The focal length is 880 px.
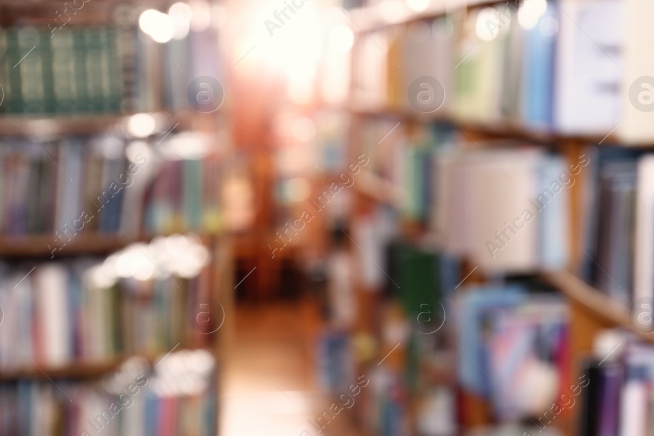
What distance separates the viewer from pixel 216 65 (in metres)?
2.89

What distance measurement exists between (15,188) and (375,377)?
6.54 feet

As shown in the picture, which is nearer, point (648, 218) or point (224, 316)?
point (648, 218)

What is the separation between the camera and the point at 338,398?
183 inches

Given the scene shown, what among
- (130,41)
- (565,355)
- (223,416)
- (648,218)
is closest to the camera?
(648,218)

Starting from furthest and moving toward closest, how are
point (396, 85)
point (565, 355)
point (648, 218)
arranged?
point (396, 85) → point (565, 355) → point (648, 218)

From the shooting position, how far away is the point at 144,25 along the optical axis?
314cm

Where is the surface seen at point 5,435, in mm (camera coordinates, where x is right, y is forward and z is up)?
(-1072, 2916, -725)

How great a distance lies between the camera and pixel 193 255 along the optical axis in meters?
3.11

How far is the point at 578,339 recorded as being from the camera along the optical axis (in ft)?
7.37

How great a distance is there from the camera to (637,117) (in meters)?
1.61

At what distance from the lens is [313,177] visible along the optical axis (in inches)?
203

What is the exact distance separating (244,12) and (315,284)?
2.31 m

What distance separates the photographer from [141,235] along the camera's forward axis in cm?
294

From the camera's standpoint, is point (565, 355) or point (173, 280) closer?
point (565, 355)

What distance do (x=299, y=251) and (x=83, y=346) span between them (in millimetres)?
3476

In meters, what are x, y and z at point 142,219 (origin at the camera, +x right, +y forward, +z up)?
(-0.62, 2.93, 0.00)

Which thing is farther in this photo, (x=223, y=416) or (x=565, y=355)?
(x=223, y=416)

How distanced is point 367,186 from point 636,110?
272cm

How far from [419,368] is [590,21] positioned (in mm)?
1831

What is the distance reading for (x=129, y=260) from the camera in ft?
9.97

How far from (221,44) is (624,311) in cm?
162

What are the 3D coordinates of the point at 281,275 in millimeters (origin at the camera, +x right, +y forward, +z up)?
(-331, 6398, -417)
